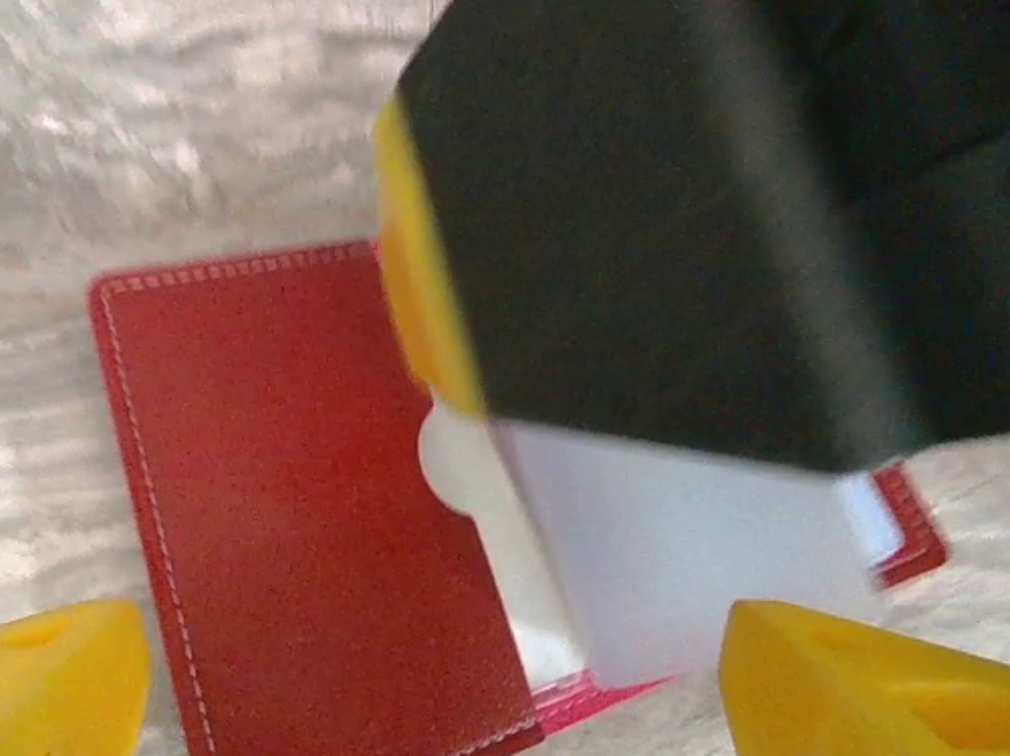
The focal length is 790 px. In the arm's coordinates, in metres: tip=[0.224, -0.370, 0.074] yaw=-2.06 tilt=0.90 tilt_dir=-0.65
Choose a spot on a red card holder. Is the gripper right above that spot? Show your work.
Red card holder: pixel (347, 678)
Spot straight below the gripper: (380, 669)
Error right in the image: about -0.006 m
Error up in the image: about -0.001 m
Image right, in the arm's axes = (cos(yaw), sin(yaw)) = (cos(-2.06), sin(-2.06)) = (-0.470, -0.883)
Image up, in the arm's axes = (-sin(yaw), cos(yaw)) = (0.883, -0.470)
Move = error right * image right + error up * image up = -0.006 * (-0.470, -0.883) + (-0.001) * (0.883, -0.470) = (0.002, 0.006) m
Target = tip + move = (0.224, -0.370) + (0.002, 0.006) = (0.226, -0.364) m
Distance to move = sqrt(0.002^2 + 0.006^2) = 0.006 m
Lined up (within 0.02 m)? 0.006 < 0.02, so yes
